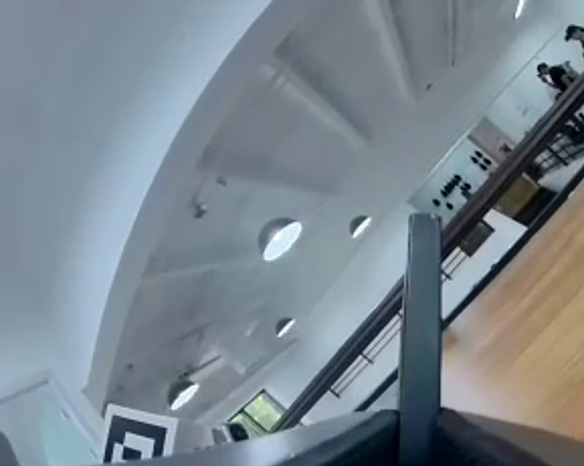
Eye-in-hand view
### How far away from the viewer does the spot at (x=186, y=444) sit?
The spot at (x=186, y=444) has a depth from the camera of 16.3 centimeters.

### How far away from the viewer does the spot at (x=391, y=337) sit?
The spot at (x=391, y=337) has a depth from the camera of 582.5 centimeters.

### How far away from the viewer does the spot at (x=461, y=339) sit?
The spot at (x=461, y=339) has a depth from the camera of 64.5 centimeters.

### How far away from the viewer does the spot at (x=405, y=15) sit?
The spot at (x=405, y=15) has a depth from the camera of 365.9 centimeters.

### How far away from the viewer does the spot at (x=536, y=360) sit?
The spot at (x=536, y=360) has a depth from the camera of 30.3 centimeters.

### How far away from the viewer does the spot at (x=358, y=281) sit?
The spot at (x=358, y=281) has a depth from the camera of 606.0 centimeters.

